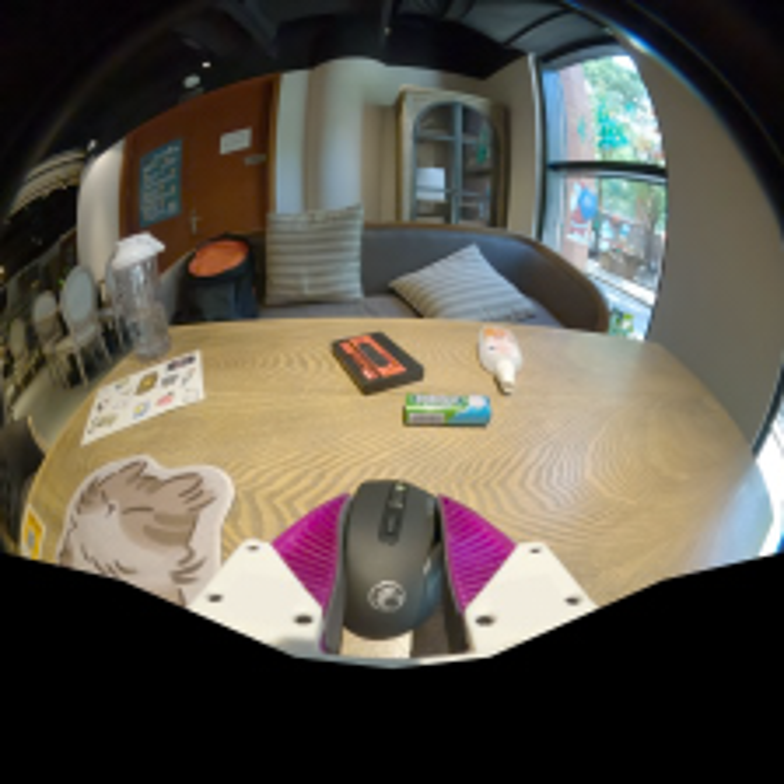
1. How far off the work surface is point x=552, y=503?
0.0 centimeters.
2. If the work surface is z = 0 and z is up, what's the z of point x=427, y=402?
1.8 centimeters.
